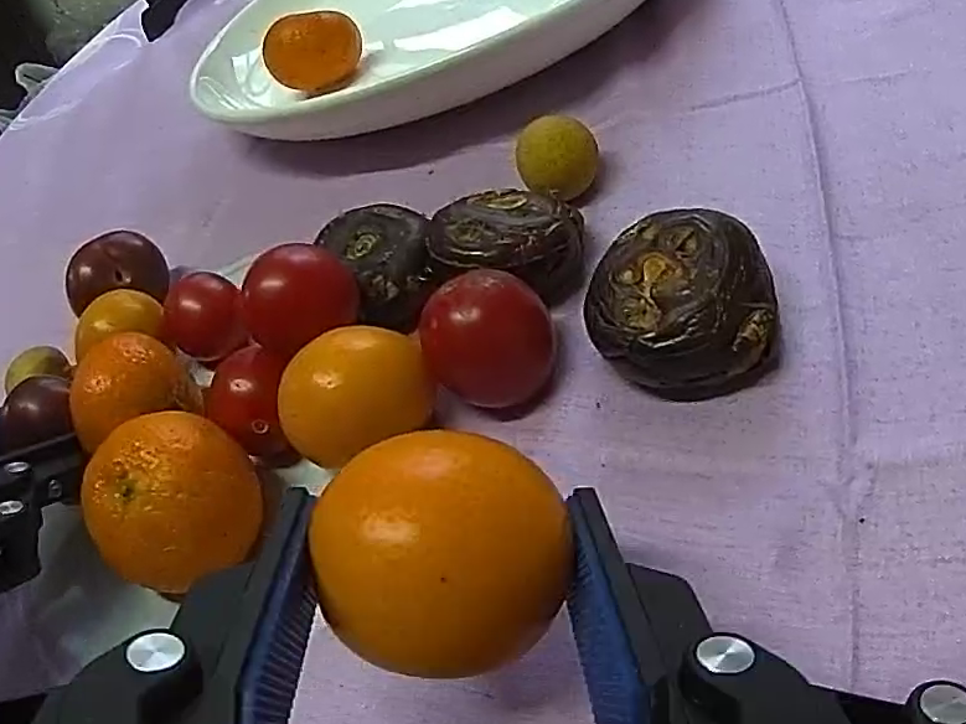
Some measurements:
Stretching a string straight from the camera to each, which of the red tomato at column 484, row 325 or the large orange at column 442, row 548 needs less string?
the large orange
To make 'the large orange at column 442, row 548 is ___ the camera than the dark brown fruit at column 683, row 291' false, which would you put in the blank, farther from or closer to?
farther from
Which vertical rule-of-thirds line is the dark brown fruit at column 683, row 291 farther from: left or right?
left
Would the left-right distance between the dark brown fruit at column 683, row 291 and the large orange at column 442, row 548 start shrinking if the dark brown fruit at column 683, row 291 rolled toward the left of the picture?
yes
